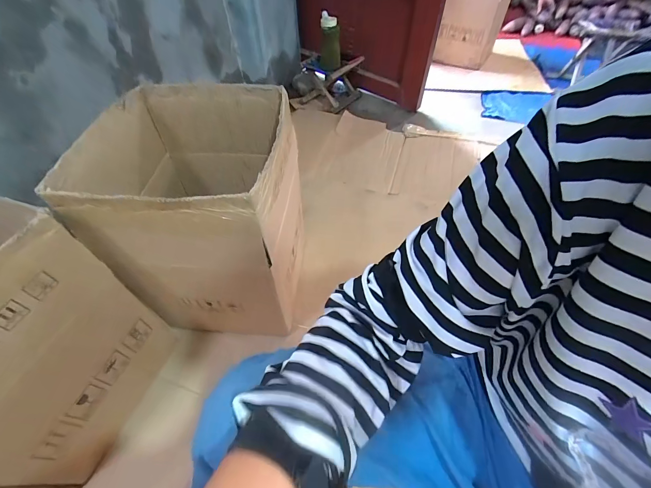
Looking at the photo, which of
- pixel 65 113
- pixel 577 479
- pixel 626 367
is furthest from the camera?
pixel 65 113

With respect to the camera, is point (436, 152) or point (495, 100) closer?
point (436, 152)

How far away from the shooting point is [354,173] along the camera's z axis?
1142mm

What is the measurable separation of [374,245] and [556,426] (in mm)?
728

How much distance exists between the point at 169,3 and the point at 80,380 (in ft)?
3.483

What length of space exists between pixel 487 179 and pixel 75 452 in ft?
2.539

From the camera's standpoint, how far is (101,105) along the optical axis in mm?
819

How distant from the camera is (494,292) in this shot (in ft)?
0.667

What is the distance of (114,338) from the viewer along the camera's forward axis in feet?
1.850

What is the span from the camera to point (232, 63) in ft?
4.093

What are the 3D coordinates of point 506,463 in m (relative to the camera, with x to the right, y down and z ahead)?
(0.185, 0.226, 0.312)

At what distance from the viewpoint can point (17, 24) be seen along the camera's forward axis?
2.094ft

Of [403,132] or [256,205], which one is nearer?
[256,205]

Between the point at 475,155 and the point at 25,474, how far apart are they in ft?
4.835

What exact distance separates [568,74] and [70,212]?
212.1 cm

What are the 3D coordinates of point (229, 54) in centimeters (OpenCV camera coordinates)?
(-38.9, -76.5, 123.0)

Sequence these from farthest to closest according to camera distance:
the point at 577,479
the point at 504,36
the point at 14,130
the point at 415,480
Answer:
the point at 504,36
the point at 14,130
the point at 415,480
the point at 577,479

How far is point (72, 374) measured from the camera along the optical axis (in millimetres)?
509

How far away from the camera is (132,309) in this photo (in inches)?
24.13

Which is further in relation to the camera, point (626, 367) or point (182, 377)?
point (182, 377)

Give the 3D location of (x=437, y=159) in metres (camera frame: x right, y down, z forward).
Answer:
(0.436, -0.326, 1.182)

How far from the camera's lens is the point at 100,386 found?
1.830ft

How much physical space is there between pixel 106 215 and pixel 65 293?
168mm
